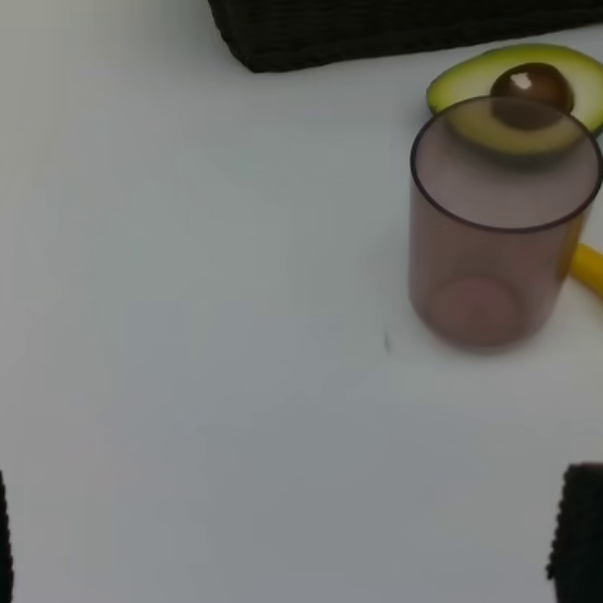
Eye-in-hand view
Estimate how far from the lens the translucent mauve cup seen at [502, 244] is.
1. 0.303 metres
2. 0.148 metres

1. 0.303 metres

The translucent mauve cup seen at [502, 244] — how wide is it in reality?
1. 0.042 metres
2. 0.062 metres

2. 0.062 metres

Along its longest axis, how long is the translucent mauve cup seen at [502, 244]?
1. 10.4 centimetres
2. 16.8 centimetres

1. 10.4 centimetres

